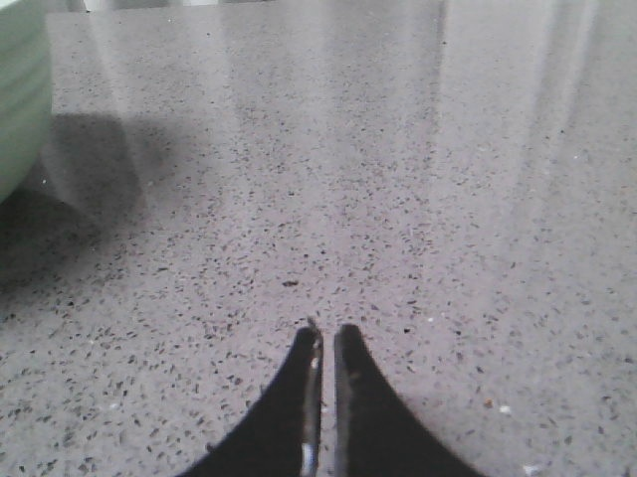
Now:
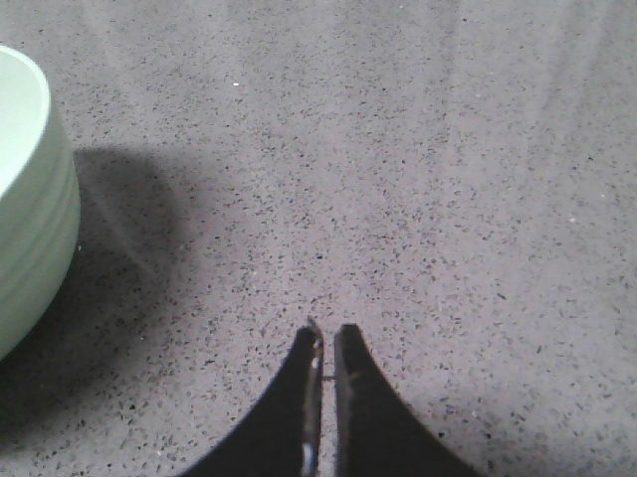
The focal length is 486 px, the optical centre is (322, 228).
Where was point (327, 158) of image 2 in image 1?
[307, 126]
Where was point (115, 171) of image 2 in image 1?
[94, 129]
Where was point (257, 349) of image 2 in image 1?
[215, 261]
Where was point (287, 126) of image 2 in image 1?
[270, 104]
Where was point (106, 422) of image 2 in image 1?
[38, 316]
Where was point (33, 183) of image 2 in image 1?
[2, 35]
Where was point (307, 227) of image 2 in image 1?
[280, 172]
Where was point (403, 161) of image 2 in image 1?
[382, 130]
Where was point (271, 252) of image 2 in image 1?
[241, 190]
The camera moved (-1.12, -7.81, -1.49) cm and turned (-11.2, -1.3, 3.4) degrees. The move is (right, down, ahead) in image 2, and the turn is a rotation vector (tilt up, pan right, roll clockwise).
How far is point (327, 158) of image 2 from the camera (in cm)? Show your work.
In image 1: (307, 126)
Lens distortion: small
With the camera's turn undone = (307, 126) rotated by (11.2, 1.3, -3.4) degrees = (308, 22)
Shift in y = 22 - 158 = -136 px
Pixels from centre = 22 - 228 = -206 px
Depth = (focal length * move down - pixels from centre * move ahead) / shift = (486 * (-7.81) - (-206) * (-1.49)) / (-136) = (-3795.66 - 306.94) / (-136) = -4102.6 / (-136) = 30.2 cm
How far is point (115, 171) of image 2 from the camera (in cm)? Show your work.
In image 1: (94, 129)
Lens distortion: small
With the camera's turn undone = (94, 129) rotated by (11.2, 1.3, -3.4) degrees = (86, 41)
Shift in y = 41 - 171 = -130 px
Pixels from centre = 41 - 228 = -187 px
Depth = (focal length * move down - pixels from centre * move ahead) / shift = (486 * (-7.81) - (-187) * (-1.49)) / (-130) = (-3795.66 - 278.63) / (-130) = -4074.29 / (-130) = 31.3 cm
